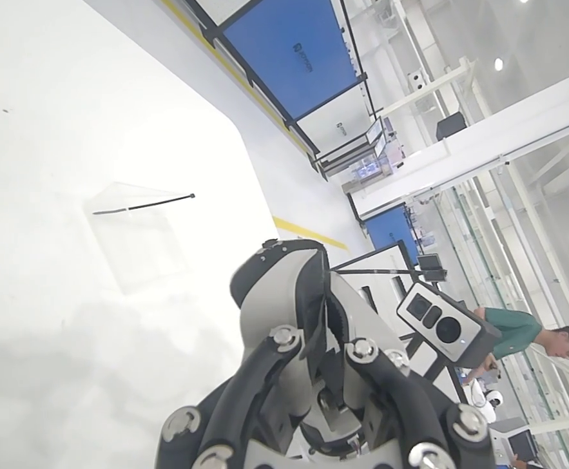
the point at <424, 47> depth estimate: 15.9 feet
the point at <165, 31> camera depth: 5.8 feet
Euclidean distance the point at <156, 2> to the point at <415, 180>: 9.5 feet
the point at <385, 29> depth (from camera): 16.3 feet
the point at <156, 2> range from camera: 6.0 feet
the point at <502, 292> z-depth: 14.1 feet
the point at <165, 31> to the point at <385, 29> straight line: 14.8 feet
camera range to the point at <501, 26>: 12.3 feet
